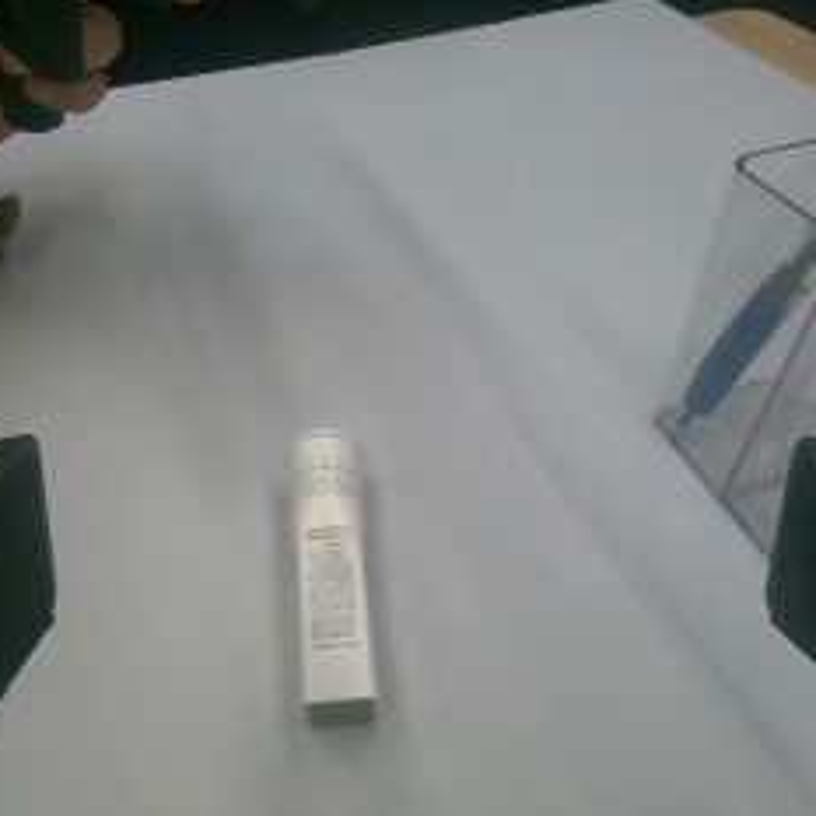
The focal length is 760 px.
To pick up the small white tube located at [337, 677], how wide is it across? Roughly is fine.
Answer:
2 cm
